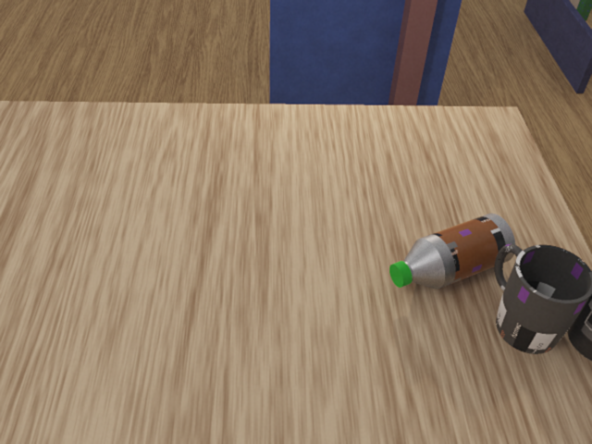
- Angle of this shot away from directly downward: 45 degrees
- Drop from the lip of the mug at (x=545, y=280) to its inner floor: 9.8 cm
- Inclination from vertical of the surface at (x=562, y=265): 1 degree
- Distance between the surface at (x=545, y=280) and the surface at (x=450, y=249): 11.6 cm
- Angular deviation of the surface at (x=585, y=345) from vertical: 0 degrees
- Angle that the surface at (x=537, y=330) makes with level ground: 87 degrees
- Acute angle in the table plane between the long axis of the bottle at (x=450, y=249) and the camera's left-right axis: 26 degrees
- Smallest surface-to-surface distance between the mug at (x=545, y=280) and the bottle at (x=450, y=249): 0.8 cm
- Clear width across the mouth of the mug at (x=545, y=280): 7.5 cm
